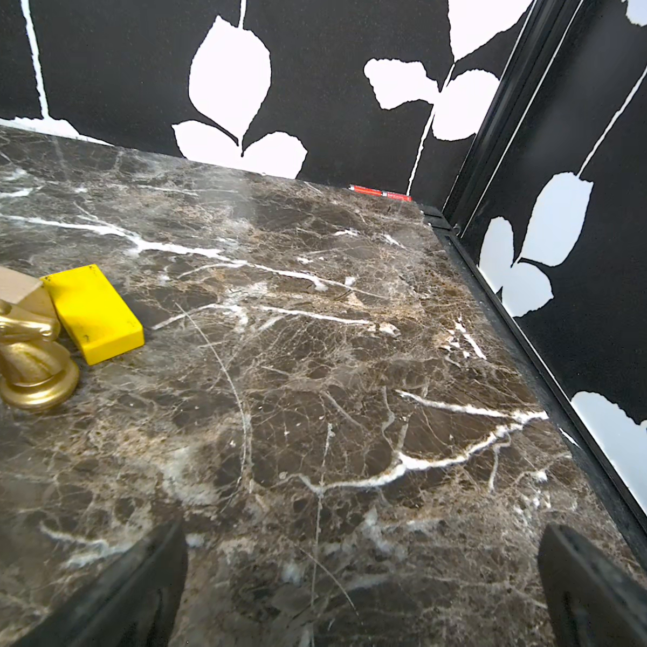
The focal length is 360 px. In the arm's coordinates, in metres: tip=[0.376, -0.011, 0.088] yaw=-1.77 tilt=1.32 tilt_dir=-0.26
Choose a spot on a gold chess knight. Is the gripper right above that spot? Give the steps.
Gold chess knight: at (24, 359)
Where the gripper would land: (311, 620)
Error right in the picture: about -0.137 m
Error up in the picture: about 0.069 m
Picture right, in the arm's axes = (cos(yaw), sin(yaw)) = (cos(-1.77), sin(-1.77)) = (-0.198, -0.980)
Picture up, in the arm's axes = (-sin(yaw), cos(yaw)) = (0.980, -0.198)
Move = error right * picture right + error up * picture up = -0.137 * (-0.198, -0.980) + 0.069 * (0.980, -0.198) = (0.095, 0.121) m
New position = tip + move = (0.376, -0.011) + (0.095, 0.121) = (0.471, 0.110) m
Distance to move = sqrt(0.095^2 + 0.121^2) = 0.154 m
Lined up (within 0.02 m)? 0.154 >= 0.02, so no
